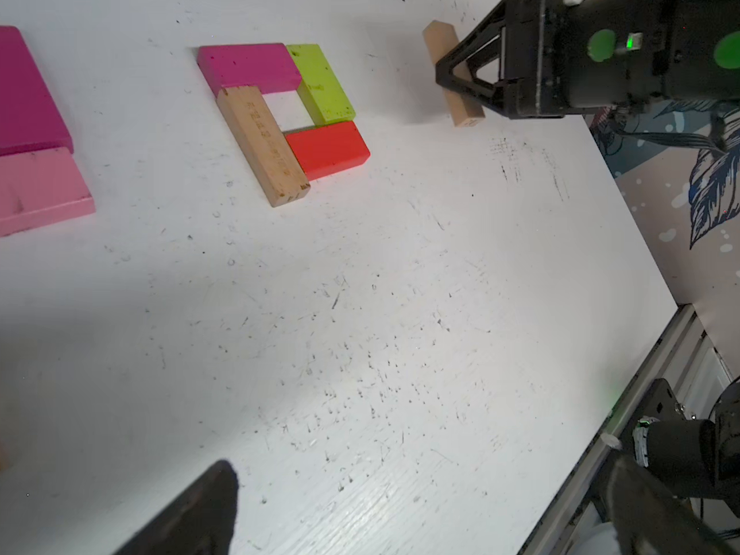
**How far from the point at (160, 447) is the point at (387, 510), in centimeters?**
Roughly 13.0 cm

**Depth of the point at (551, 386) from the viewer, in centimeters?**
Roughly 34.0 cm

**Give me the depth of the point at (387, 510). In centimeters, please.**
Roughly 24.1 cm

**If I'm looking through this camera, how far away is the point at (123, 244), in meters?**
Roughly 0.218 m

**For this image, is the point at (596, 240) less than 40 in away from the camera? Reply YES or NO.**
YES

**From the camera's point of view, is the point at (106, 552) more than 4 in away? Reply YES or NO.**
YES

